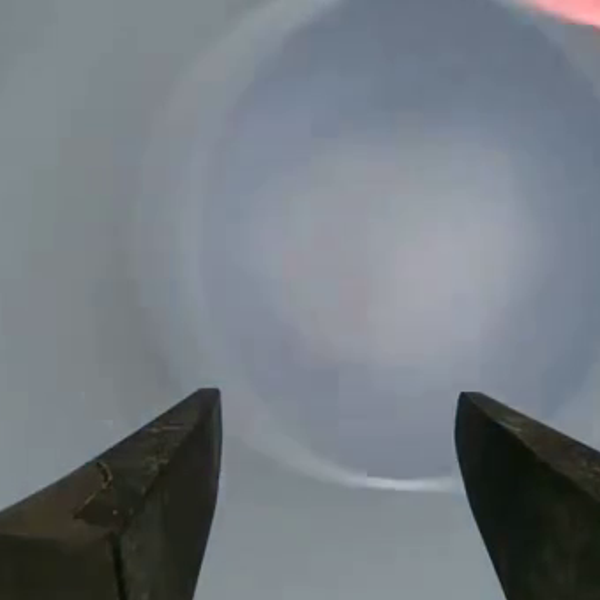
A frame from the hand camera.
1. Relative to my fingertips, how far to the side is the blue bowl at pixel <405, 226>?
Right: 3.5 centimeters
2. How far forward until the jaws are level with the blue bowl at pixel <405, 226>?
11.6 centimeters
